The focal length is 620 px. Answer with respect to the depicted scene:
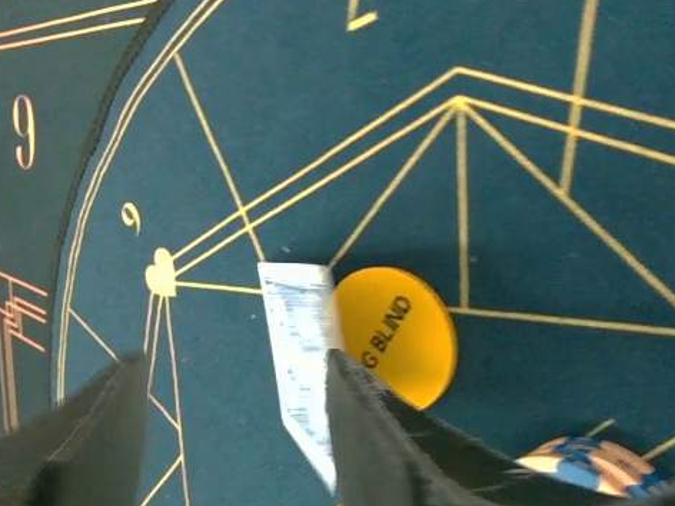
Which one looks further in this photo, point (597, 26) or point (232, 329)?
point (232, 329)

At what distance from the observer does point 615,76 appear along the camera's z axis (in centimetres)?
15.7

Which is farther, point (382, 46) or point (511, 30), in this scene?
point (382, 46)

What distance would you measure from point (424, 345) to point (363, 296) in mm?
25

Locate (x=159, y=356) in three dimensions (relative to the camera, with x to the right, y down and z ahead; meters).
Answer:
(-0.085, 0.050, 0.287)

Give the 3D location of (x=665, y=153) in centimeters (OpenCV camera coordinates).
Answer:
(7.2, -2.2, 15.2)

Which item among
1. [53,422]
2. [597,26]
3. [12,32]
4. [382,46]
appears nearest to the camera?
[53,422]

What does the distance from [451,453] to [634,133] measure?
4.03 inches

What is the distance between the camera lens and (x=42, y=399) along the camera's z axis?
388 mm

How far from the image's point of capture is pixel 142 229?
0.284 m

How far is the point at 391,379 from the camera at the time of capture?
201 mm

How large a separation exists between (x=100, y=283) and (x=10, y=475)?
259mm

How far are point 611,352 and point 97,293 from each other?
0.249m

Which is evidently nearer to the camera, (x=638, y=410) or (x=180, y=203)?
(x=638, y=410)

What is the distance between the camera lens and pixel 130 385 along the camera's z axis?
0.390 feet

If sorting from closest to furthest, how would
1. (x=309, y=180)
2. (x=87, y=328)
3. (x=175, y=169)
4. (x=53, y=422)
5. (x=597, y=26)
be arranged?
(x=53, y=422) < (x=597, y=26) < (x=309, y=180) < (x=175, y=169) < (x=87, y=328)

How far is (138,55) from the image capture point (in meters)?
0.271

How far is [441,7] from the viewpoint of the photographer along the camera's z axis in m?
0.181

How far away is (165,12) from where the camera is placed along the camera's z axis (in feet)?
0.839

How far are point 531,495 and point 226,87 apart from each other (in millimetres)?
201

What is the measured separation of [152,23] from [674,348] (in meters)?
0.225

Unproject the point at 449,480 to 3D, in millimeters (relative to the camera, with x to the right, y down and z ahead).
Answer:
(13, 27, 75)

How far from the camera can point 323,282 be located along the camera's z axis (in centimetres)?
20.0
